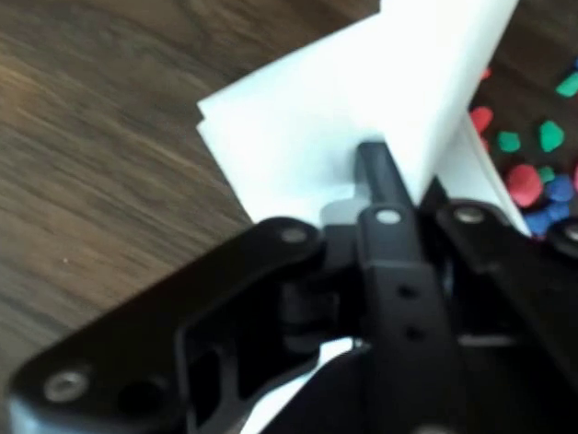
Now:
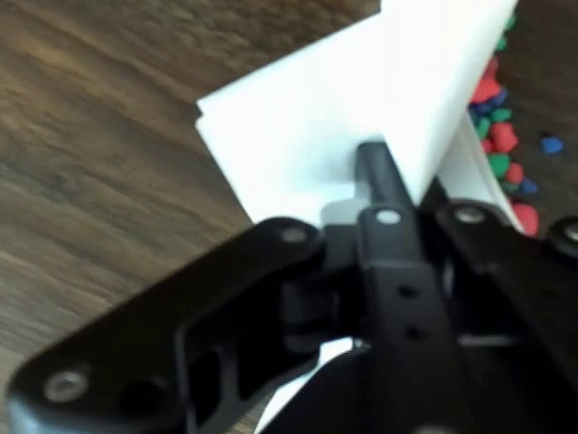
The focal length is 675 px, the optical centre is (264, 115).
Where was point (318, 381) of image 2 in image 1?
on the gripper
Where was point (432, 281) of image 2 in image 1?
on the gripper
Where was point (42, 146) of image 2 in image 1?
[227, 34]
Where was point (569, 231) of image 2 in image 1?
on the gripper
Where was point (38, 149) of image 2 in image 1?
[222, 38]
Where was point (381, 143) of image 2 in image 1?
moved
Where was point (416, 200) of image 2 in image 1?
on the gripper
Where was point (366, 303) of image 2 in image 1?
on the gripper
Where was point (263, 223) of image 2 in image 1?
on the gripper
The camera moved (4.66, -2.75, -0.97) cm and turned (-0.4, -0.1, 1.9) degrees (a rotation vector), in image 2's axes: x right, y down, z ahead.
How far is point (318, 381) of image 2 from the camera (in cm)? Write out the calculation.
Match in image 1: it moves with the camera, so can't triangulate
Depth by eye ≈ 8.9 cm
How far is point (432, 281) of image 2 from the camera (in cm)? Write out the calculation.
Match in image 1: it moves with the camera, so can't triangulate
Depth by eye ≈ 10.0 cm
